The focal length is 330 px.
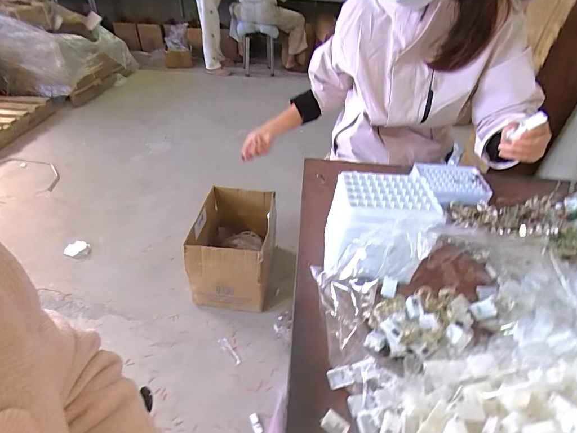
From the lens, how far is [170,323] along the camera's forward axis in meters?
1.211

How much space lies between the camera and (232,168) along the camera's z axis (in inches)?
71.27

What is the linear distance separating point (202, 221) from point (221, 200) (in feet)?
0.564

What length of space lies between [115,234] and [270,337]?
939 mm

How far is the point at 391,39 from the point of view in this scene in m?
0.793

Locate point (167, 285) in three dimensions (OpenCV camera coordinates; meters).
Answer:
(-0.494, 0.279, 1.341)

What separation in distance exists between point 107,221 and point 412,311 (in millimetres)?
1645

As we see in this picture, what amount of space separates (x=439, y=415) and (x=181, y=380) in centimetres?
94.8

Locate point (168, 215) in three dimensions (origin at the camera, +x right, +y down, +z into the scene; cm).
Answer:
(-60.5, -0.7, 164.7)

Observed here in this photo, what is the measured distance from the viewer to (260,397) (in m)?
1.024

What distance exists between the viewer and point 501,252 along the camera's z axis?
1.711ft

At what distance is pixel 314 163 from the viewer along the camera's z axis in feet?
2.479

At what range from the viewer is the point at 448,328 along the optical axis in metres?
0.396

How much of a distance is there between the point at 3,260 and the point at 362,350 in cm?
36.1

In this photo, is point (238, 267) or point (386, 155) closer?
point (386, 155)

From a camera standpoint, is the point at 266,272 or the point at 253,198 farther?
the point at 253,198

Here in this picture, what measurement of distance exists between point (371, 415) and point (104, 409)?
0.264 metres

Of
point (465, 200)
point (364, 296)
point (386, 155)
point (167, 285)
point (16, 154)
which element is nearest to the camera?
point (364, 296)

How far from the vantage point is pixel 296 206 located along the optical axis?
1543mm

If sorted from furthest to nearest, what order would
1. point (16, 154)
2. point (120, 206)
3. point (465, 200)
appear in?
point (16, 154) > point (120, 206) > point (465, 200)

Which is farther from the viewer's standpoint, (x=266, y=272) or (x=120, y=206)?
(x=120, y=206)

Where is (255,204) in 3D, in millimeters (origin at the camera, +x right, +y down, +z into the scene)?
(-140, -48, 1379)

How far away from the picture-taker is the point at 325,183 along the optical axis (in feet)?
2.246
